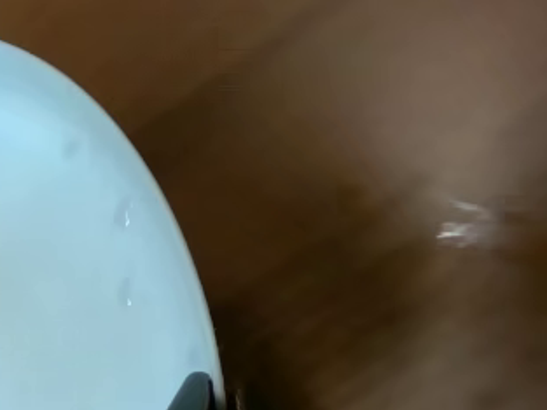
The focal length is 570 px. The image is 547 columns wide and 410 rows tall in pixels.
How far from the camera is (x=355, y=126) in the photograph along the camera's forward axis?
0.802ft

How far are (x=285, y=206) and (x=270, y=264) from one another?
0.027m

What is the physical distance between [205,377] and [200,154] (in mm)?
191

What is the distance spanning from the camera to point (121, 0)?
28.6 cm

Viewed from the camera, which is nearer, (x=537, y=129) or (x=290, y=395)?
(x=537, y=129)

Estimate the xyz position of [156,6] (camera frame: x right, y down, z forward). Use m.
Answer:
(-0.059, -0.100, 0.278)

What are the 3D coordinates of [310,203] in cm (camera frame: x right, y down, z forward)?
(1.5, -0.1, 25.2)

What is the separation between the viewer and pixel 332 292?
0.249 meters

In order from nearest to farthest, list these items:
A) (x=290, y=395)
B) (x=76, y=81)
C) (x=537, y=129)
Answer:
(x=537, y=129) → (x=290, y=395) → (x=76, y=81)

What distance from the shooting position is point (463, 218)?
0.231m

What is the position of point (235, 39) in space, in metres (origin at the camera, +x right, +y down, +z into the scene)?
(-0.018, -0.077, 0.263)

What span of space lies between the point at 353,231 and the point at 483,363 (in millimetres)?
71

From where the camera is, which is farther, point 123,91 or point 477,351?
point 123,91

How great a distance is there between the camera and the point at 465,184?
231 millimetres

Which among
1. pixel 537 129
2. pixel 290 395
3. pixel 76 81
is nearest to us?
pixel 537 129

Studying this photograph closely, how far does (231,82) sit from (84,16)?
9.7 cm

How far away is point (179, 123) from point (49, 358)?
0.185m

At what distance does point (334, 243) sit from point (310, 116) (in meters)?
0.057

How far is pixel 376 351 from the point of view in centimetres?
24.2

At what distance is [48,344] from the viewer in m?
0.104

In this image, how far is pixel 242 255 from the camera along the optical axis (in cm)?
26.4

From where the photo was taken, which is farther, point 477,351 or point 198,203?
point 198,203

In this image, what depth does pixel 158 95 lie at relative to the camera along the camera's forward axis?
10.96 inches
